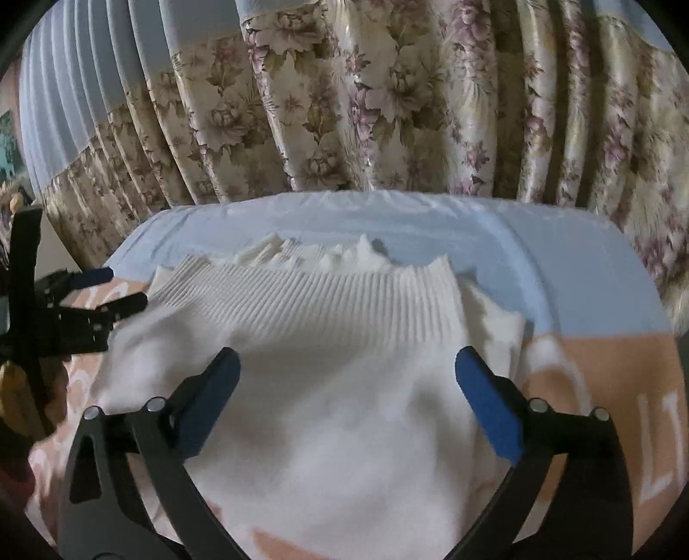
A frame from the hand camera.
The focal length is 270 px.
Question: What's the range from the camera to the surface at 391,443? I need it in cm. Use a full sentence.
Answer: Along the camera's viewing axis, the surface at 391,443 is 14.4 cm out.

Question: Is the surface at 381,322 nearer than 40 cm to the camera or not? (yes/no)
Answer: Yes

Question: Work out how far the surface at 315,60 is from the camera's viewpoint. I need it in cm. Use a full sentence.
Answer: From where the picture was taken, the surface at 315,60 is about 45.6 cm away.

Question: i need the depth for the surface at 380,228
I need it in cm. Use a full sentence.
Answer: Along the camera's viewing axis, the surface at 380,228 is 33.3 cm out.

Question: Depth-wise, which is further back, the surface at 469,284 or the surface at 358,232? Use a full sentence.
Answer: Checking the surface at 469,284 against the surface at 358,232, the farther from the camera turns out to be the surface at 358,232.

Question: So how far away from us is the surface at 389,342 in this picture? I need it in cm. Use a full sentence.
Answer: The camera sees the surface at 389,342 at a depth of 20.4 cm.

